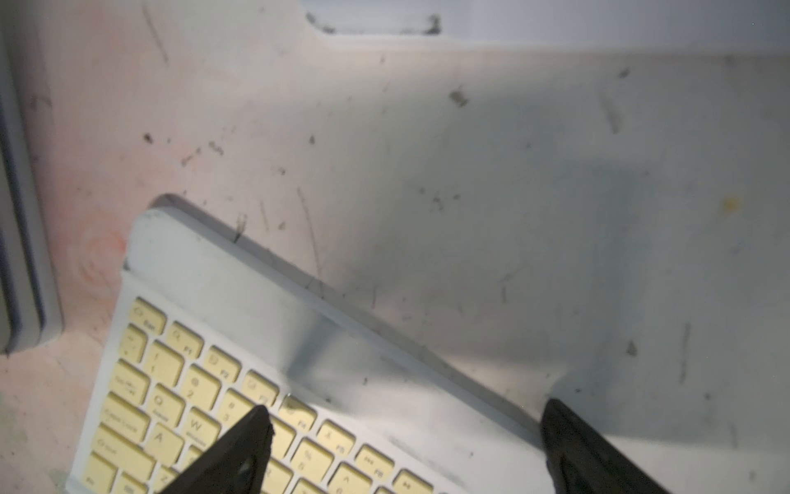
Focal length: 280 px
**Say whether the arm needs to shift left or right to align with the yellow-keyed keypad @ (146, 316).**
left

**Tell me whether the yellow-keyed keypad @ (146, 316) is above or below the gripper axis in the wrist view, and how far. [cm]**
up by 1.8 centimetres

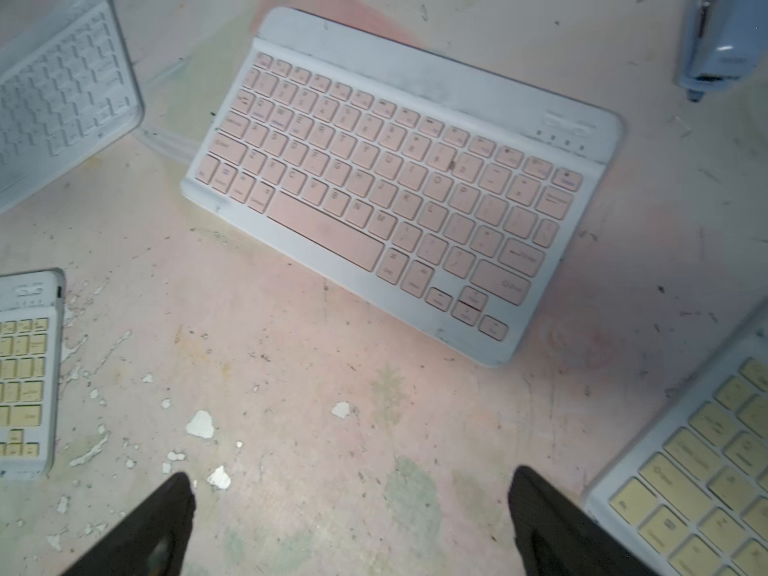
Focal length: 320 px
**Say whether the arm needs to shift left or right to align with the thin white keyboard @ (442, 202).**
right

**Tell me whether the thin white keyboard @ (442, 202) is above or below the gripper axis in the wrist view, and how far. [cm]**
up by 4.7 centimetres

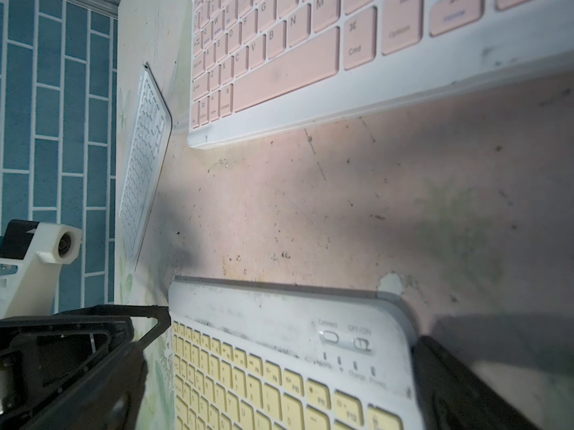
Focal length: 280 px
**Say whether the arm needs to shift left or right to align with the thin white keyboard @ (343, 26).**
right

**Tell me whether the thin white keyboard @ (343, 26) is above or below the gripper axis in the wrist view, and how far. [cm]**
up by 9.4 centimetres

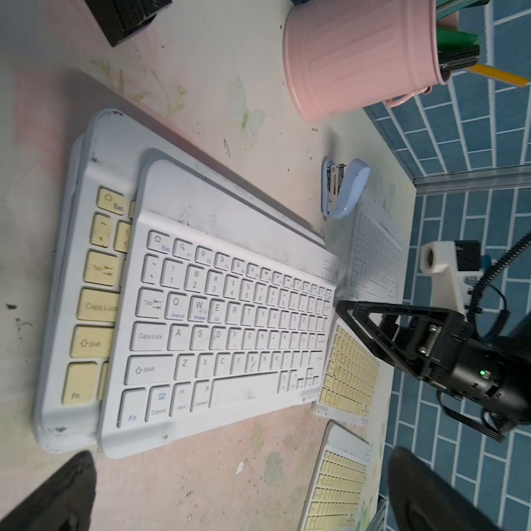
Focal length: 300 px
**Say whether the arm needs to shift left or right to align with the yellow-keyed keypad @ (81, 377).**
left

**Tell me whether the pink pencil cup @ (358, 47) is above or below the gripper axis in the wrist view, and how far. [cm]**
up by 13.6 centimetres

